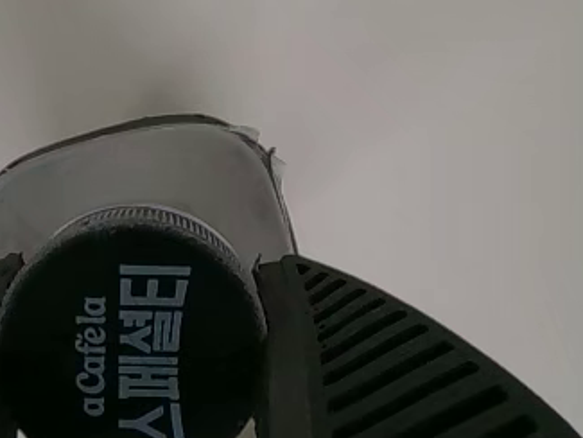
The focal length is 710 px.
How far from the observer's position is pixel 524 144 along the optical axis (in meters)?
0.279

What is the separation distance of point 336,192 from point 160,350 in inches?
7.13

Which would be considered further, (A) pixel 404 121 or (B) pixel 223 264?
(A) pixel 404 121

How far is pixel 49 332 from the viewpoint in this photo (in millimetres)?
92

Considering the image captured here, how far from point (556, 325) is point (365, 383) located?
224 mm

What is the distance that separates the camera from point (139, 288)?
92 millimetres

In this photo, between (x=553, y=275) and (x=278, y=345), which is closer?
(x=278, y=345)

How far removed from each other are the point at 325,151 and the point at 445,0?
70 millimetres

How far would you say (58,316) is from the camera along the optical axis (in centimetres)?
9.2

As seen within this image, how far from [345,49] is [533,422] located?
0.665 feet

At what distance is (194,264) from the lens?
3.66 inches

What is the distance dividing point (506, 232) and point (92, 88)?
0.165 metres

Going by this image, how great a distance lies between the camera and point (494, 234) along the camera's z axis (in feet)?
0.923

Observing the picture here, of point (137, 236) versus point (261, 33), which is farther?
point (261, 33)

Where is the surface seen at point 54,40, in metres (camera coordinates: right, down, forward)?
(-0.086, -0.065, 0.249)

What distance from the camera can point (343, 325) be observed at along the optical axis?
0.100 m

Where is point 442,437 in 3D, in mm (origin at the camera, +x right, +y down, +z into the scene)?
(16, 24, 79)

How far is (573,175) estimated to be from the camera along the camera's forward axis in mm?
284

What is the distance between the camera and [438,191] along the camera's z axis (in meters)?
0.276

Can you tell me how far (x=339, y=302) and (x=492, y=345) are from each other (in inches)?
7.77

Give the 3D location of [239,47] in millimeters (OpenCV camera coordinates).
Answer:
(-20, -63, 259)
